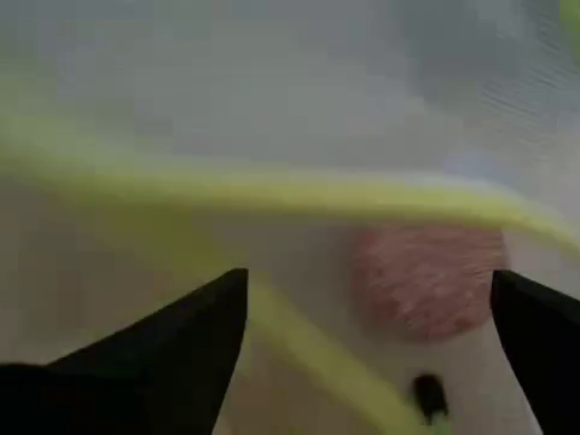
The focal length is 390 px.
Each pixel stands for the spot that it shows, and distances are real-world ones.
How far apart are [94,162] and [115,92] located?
43 millimetres

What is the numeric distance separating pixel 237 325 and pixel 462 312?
0.13 meters

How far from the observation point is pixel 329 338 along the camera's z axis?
17.4cm

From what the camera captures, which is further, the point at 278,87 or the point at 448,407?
the point at 278,87

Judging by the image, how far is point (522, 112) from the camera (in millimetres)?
223

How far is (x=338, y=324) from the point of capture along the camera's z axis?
0.18 metres

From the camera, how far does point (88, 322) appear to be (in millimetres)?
176

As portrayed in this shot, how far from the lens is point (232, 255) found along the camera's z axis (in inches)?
7.43

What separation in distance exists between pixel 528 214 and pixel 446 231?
4.9cm

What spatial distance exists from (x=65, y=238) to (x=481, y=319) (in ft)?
0.65

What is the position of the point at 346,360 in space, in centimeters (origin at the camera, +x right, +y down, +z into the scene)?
(2.5, 6.3, 17.1)

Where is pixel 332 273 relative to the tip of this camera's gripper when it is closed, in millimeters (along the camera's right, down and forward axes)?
(-1, 8, 79)

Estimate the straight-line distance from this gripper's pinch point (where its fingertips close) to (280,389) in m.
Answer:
0.08

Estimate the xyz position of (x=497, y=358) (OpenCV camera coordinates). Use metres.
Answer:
(0.096, 0.065, 0.172)

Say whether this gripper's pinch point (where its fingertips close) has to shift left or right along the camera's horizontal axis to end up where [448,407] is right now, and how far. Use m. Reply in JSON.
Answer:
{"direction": "right", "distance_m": 0.048}

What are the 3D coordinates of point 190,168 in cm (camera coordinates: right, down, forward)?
(-4.9, -2.5, 20.4)

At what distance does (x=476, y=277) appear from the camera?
187 mm

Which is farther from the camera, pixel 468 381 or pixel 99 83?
pixel 99 83

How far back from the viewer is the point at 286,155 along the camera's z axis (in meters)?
0.21

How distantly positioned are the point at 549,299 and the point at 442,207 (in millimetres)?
124

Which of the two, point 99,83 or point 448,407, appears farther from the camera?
point 99,83

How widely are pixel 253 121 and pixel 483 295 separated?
0.15 m

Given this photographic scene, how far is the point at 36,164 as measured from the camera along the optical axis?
0.665ft

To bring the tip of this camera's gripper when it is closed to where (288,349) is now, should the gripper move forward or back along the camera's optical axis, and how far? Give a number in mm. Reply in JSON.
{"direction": "forward", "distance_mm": 65}

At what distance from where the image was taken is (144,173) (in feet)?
0.66
